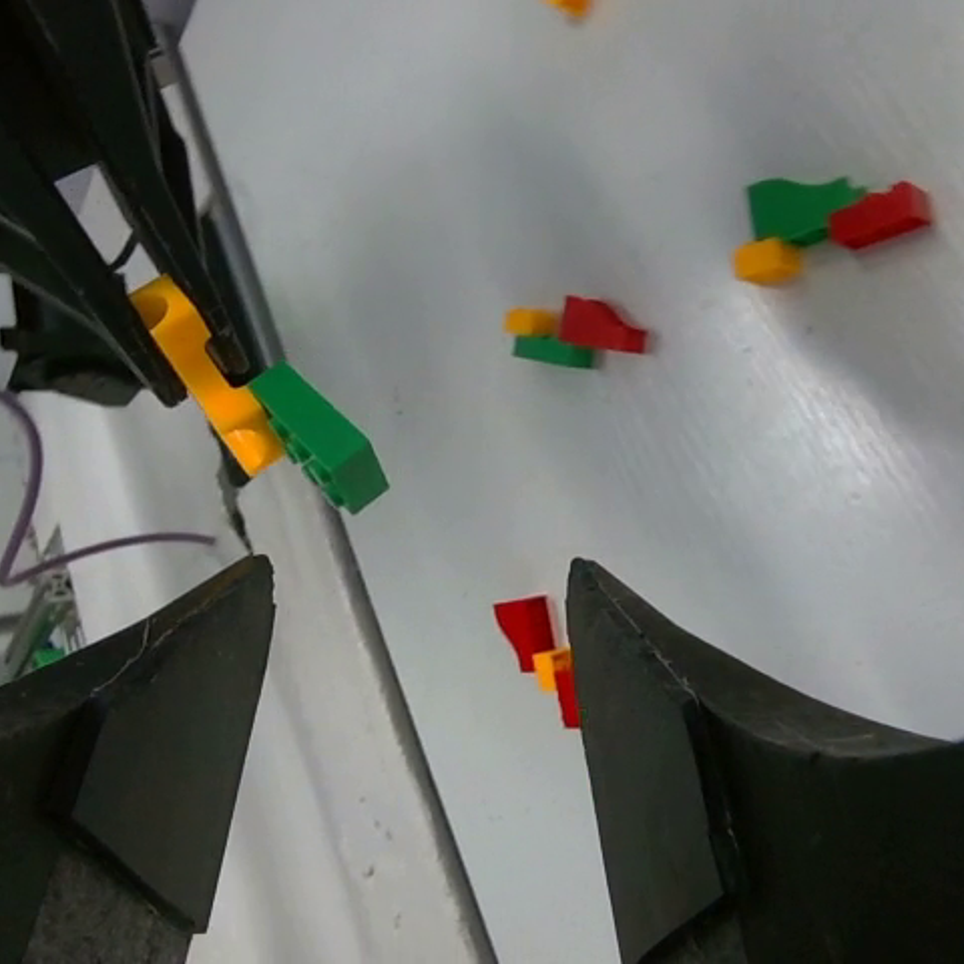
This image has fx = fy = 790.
Question: Which side of the small green lego at column 788, row 209 is the inner side, facing the green brick at column 324, row 442, in the image, right or left?
a) right
b) left
Answer: b

Question: A caption banner slides in from one edge of the photo. From which edge, bottom or top, must it come to cover the green brick at column 324, row 442 before the small green lego at column 788, row 209?
a) top
b) bottom
Answer: b

Question: Would the red lego at column 896, row 211 be cut away before the middle if you cropped the photo bit by bit from its left side?
a) yes
b) no
Answer: b

Question: If a ripple spread out evenly in all directions from the camera, which object would it pass second, the small green lego at column 788, row 209 or the green brick at column 324, row 442?
a) the small green lego
b) the green brick
Answer: a

Question: Would a depth camera at this viewpoint give the green brick at column 324, row 442 a greater depth reading than the small green lego at column 788, row 209?
a) yes
b) no
Answer: b

Question: To have a horizontal scan of the image reach the green brick at column 324, row 442 before the small green lego at column 788, row 209, should it begin at the left or right edge?
a) left
b) right
Answer: a

